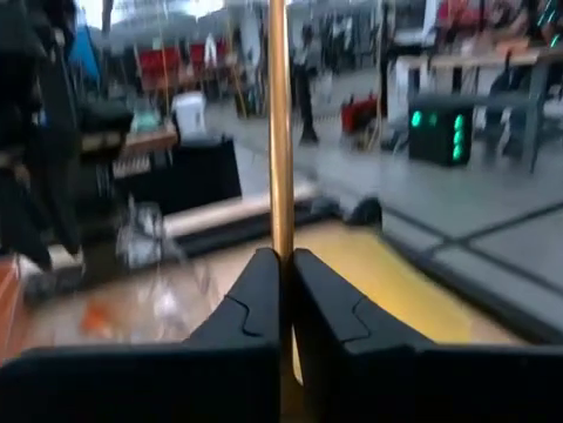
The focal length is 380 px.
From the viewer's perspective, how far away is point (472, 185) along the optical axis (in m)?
2.85

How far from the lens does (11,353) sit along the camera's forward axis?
0.38m

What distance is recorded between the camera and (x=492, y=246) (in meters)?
2.06

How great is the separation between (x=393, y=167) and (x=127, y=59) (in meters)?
3.43

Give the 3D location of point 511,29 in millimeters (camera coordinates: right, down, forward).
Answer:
(1848, -1463, 3232)

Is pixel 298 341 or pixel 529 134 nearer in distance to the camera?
pixel 298 341

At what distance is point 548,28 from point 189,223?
353.1 cm

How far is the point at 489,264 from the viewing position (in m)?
1.91

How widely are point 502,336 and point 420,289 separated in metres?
0.09

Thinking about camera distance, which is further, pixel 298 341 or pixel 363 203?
pixel 363 203

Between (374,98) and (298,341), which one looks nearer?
(298,341)

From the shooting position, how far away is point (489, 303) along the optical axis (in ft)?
1.26

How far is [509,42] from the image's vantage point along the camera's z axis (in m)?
3.06

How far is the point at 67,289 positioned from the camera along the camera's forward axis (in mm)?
499

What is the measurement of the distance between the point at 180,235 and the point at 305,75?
14.069 feet

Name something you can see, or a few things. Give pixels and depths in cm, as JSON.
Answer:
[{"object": "tan wooden utensil", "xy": [277, 118], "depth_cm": 10.5}]

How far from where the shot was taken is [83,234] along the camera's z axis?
0.50m

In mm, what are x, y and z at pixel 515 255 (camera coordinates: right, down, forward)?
(1129, 213, 1956)
